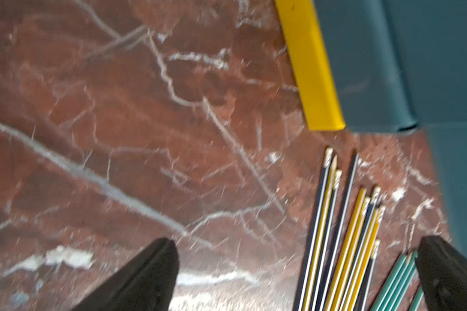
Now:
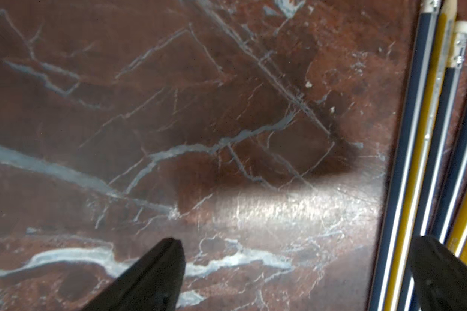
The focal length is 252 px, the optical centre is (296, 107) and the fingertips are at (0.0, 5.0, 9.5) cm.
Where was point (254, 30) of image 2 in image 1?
[259, 165]
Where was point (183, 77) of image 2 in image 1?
[228, 182]
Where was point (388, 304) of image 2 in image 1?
[303, 310]
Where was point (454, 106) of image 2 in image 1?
[335, 205]
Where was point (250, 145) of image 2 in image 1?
[250, 215]
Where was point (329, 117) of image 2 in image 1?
[284, 205]
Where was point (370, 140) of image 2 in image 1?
[301, 217]
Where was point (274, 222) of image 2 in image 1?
[254, 256]
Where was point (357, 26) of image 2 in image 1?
[299, 167]
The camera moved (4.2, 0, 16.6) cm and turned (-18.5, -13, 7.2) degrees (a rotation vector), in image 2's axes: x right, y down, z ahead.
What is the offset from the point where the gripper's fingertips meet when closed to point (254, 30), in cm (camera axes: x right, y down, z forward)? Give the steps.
In image 1: (259, 165)
Lens distortion: small
With the camera's turn undone = (259, 165) rotated by (18.5, 13, -7.2) degrees = (319, 83)
Shift in x = 319 - 254 = 65 px
Pixels from centre = 319 - 296 = 23 px
Depth = (focal length · move right - pixels from centre · move ahead) / shift = (252 · 4.2 - 23 · 16.6) / 65 = (1058.4 - 381.8) / 65 = 676.6 / 65 = 10.4 cm
Right of the camera ≈ -1.7 cm
Down from the camera ≈ -3.0 cm
From the fingertips = (right, down, depth) - fingertips = (-1.7, -3.0, 10.4) - (0.0, 5.0, 9.5) = (-1.7, -8.0, 0.9) cm
Would closing now pinch that exact spot? no
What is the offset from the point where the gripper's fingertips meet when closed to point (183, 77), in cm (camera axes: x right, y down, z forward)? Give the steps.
In image 1: (228, 182)
Lens distortion: small
With the camera's turn undone = (228, 182) rotated by (18.5, 13, -7.2) degrees = (293, 101)
Shift in x = 293 - 183 = 110 px
Pixels from centre = 293 - 296 = -3 px
Depth = (focal length · move right - pixels from centre · move ahead) / shift = (252 · 4.2 - (-3) · 16.6) / 110 = (1058.4 - (-49.8)) / 110 = 1108.2 / 110 = 10.1 cm
Right of the camera = (x - centre x) · depth / focal length = (183 - 296) · 10.1 / 252 = -4.5 cm
Down from the camera = (y - centre y) · depth / focal length = (77 - 107) · 10.1 / 252 = -1.2 cm
From the fingertips = (right, down, depth) - fingertips = (-4.5, -1.2, 10.1) - (0.0, 5.0, 9.5) = (-4.5, -6.2, 0.6) cm
Would closing now pinch that exact spot? no
